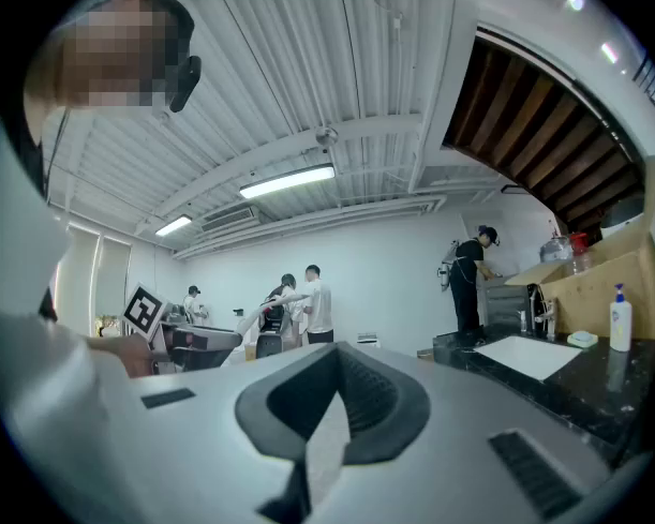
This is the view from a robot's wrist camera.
> What's the range from the camera to the surface at (328, 144)?
[A] 68cm
[B] 125cm
B
> For the surface at (250, 268) and the surface at (384, 312), whose distance to the camera is larger?
[A] the surface at (384, 312)
[B] the surface at (250, 268)
B
> Looking at this photo, what's the depth of the surface at (256, 287)?
[A] 437cm
[B] 150cm
[C] 305cm
[D] 214cm
C
> Guess how far the surface at (279, 143) is from the lens.
[A] 267cm
[B] 152cm
B
> How far back from the lens is the surface at (357, 318)?
[A] 415cm
[B] 251cm
B
> Tell me the distance from the camera to the surface at (392, 334).
[A] 735cm
[B] 233cm
[C] 414cm
B
> In three-dimensional space, how far apart are the surface at (250, 268) and the surface at (392, 334)?
[A] 297cm
[B] 148cm
[C] 37cm
[D] 74cm
A
